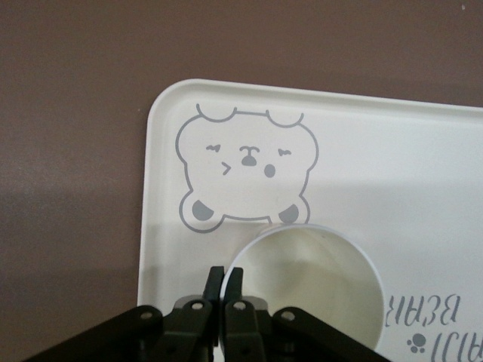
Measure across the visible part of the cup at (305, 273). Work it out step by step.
Physical size ≈ 9.2 cm
Endpoints: (242, 252), (383, 301)
Size in the image = √((383 - 242)² + (301 - 252)²) = 149 px
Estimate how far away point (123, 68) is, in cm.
20.3
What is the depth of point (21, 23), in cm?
19.5
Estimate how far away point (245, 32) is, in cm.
21.6
